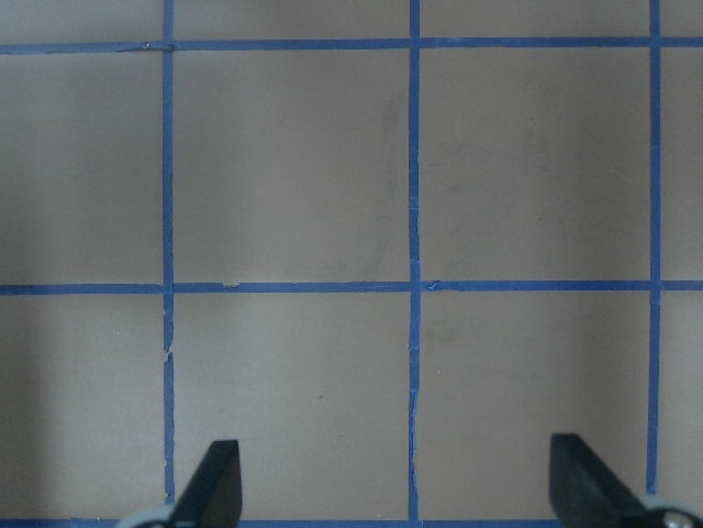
- depth at pixel x=231, y=264 (centimetres): 50.2
- camera depth of pixel x=595, y=262 (centimetres): 50.0
- pixel x=323, y=257 camera range (centimetres): 50.1
